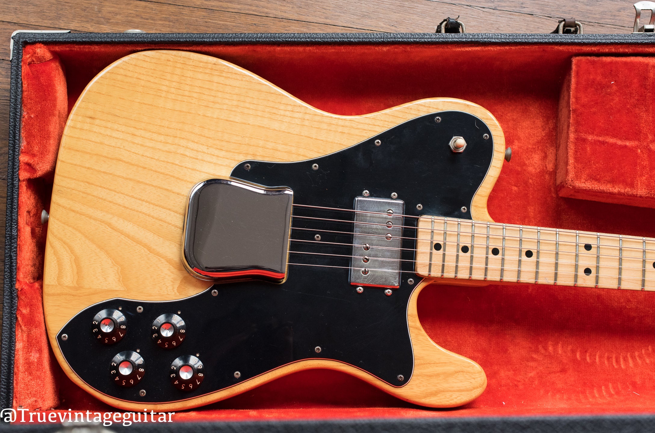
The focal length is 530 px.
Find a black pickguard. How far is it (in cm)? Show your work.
Position in the image: (306, 291)
Endpoints: (113, 396), (490, 144)
Apparent size = sqrt((490 - 113)**2 + (396 - 144)**2) = 453 px
Physical size ~ 39.0 cm
Depth = focal length * physical size / apparent size = 530 * 39.0 / 453 = 45.6 cm
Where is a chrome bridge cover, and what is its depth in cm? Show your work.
Position in the image: (237, 231)
Endpoints: (184, 233), (289, 229)
Apparent size = sqrt((289 - 184)**2 + (233 - 229)**2) = 105 px
Physical size ~ 8.8 cm
Depth = focal length * physical size / apparent size = 530 * 8.8 / 105 = 44.4 cm
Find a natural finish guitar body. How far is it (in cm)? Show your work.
Position in the image: (158, 175)
Endpoints: (60, 152), (482, 371)
Apparent size = sqrt((482 - 60)**2 + (371 - 152)**2) = 475 px
Physical size ~ 40.8 cm
Depth = focal length * physical size / apparent size = 530 * 40.8 / 475 = 45.5 cm
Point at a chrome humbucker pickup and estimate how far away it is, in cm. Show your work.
Position in the image: (377, 242)
Endpoints: (374, 286), (379, 198)
Apparent size = sqrt((379 - 374)**2 + (286 - 198)**2) = 88 px
Physical size ~ 7.7 cm
Depth = focal length * physical size / apparent size = 530 * 7.7 / 88 = 46.4 cm
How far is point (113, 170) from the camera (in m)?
0.450
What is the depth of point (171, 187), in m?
0.450
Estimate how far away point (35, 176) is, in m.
0.460
